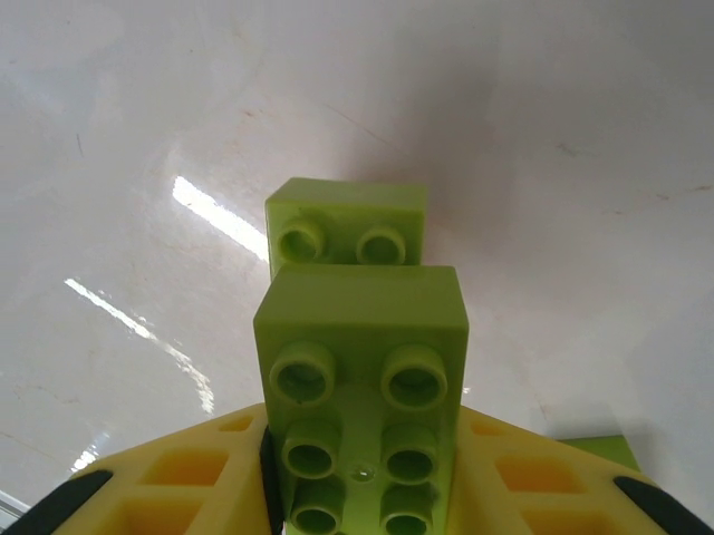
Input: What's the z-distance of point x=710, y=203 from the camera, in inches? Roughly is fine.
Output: Approximately 5 inches.
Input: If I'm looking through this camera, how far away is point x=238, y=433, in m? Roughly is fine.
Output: I'd say 0.08 meters.
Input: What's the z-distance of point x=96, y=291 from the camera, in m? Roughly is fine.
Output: Point x=96, y=291 sits about 0.18 meters away.
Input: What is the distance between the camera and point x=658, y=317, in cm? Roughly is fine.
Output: It's roughly 14 centimeters from the lens.
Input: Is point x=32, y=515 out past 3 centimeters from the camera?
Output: Yes.
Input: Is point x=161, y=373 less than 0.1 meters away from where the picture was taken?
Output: No.
